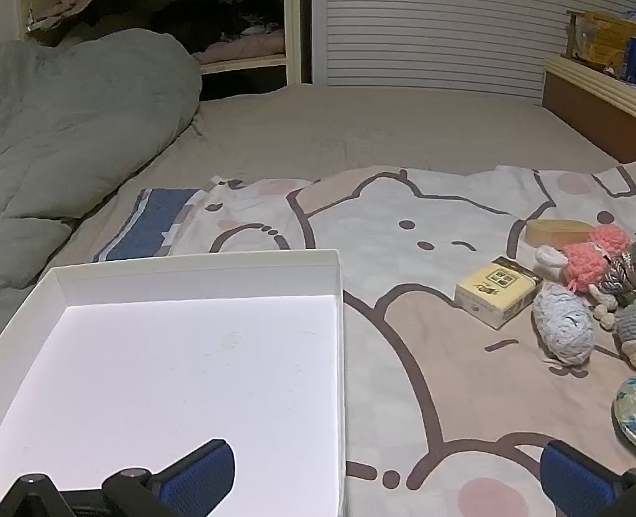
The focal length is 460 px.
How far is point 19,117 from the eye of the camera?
75.9 cm

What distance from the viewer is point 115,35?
0.996 m

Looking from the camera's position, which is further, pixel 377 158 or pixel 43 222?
pixel 377 158

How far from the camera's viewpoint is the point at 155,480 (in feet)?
0.317

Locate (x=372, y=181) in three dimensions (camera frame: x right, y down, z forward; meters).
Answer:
(0.074, -0.107, 0.638)

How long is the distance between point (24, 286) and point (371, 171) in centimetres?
49.8

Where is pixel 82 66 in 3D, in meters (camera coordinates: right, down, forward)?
(-0.550, -0.460, 0.911)

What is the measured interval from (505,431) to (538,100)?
1.122 metres

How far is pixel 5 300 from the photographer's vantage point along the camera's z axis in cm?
46.1

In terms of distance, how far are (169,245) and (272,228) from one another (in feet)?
0.418

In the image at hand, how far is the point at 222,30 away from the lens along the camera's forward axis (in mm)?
1247

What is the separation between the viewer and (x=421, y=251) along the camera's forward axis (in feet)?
1.620

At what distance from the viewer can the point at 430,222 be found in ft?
1.788

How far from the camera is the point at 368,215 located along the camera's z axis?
0.569 metres

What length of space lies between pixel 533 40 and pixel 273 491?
123.9 centimetres

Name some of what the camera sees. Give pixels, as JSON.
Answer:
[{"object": "white box", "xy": [335, 380]}]

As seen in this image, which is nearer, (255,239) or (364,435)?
(364,435)

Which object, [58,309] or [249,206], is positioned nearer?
[58,309]
